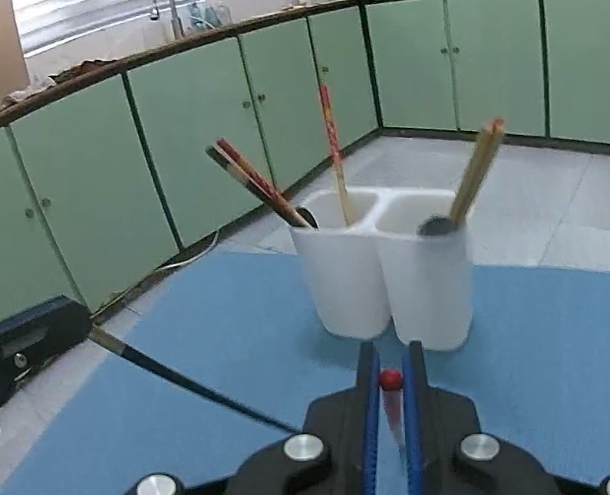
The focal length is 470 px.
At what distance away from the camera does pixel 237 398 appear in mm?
400

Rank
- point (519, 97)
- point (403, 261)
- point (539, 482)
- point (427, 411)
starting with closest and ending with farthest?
point (539, 482)
point (427, 411)
point (403, 261)
point (519, 97)

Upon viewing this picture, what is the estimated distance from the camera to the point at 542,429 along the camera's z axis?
289 mm

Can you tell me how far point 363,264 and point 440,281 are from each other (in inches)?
2.54

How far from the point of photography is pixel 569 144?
1839 millimetres

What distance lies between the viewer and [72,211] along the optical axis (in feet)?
4.493

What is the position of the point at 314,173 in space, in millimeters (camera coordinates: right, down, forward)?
(39, -342, 2168)

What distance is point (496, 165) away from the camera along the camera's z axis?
6.159 ft

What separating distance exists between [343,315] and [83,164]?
1.247m

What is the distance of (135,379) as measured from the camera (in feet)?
1.478

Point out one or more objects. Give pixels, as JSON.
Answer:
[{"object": "red-and-bamboo chopstick", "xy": [390, 378]}]

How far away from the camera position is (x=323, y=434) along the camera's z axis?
0.088 metres

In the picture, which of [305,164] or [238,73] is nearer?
[238,73]

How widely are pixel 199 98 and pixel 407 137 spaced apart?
124.2 centimetres

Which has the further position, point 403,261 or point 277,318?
point 277,318

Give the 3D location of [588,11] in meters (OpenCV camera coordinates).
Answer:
(1.100, -0.971, 1.464)

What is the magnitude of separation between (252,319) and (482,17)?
1.894 meters

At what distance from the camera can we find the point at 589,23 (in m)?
1.492
